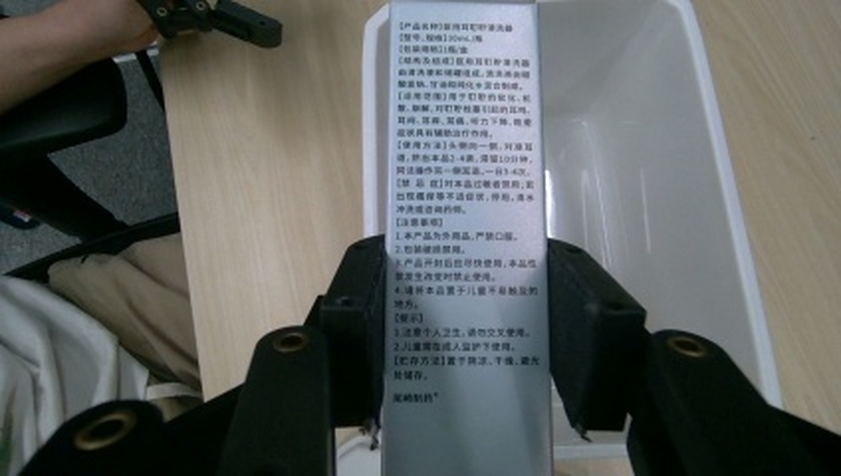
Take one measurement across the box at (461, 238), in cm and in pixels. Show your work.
Real size ≈ 3.0 cm
Edges: (385, 238), (546, 238)
Size in the image = 546 − 385 = 161 px
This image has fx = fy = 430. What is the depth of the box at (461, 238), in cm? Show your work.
Depth = focal length × real size / size in the image = 430 × 3.0 / 161 = 8.0 cm
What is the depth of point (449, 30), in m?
0.085
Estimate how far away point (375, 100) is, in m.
0.215
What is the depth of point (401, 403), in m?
0.076
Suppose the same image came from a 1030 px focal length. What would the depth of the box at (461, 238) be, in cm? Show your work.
Depth = focal length × real size / size in the image = 1030 × 3.0 / 161 = 19.2 cm
